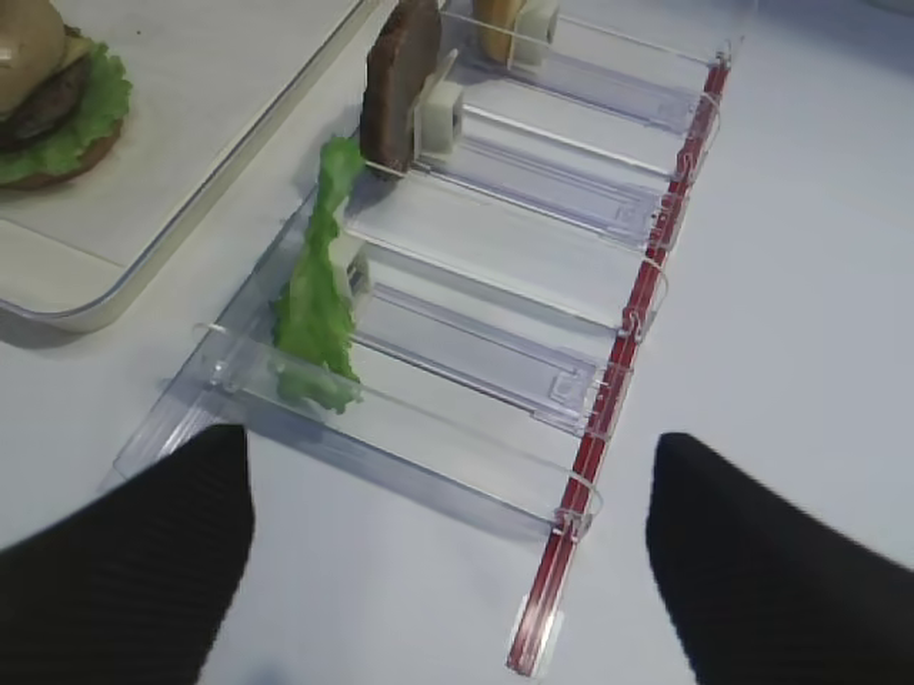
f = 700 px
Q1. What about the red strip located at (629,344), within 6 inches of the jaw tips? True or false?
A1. false

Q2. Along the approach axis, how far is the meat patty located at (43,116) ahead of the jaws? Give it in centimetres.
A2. The meat patty located at (43,116): 26.3 centimetres.

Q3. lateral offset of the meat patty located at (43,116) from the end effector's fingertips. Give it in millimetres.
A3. I'd say 207 millimetres left.

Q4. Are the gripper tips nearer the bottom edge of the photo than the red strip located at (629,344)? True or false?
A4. True.

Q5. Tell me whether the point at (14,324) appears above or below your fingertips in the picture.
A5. In the picture, the point at (14,324) is above the fingertips.

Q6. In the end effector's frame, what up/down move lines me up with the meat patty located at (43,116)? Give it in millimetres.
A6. It's 34 millimetres up in the gripper's frame.

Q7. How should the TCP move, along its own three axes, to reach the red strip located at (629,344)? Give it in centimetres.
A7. You'd move 8.5 centimetres right, 7.0 centimetres down and 21.2 centimetres forward.

